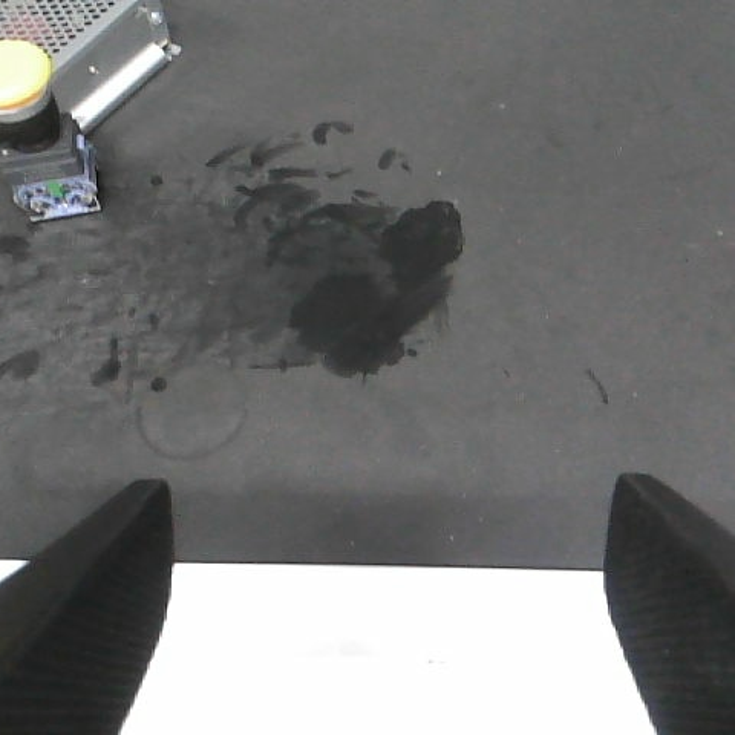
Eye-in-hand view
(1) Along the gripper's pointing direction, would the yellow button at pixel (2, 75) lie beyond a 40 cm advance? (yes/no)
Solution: No.
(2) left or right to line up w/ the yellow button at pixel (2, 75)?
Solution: left
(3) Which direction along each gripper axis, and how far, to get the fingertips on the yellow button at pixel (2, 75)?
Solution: Left: 15.7 cm, up: 6.1 cm and forward: 23.1 cm.
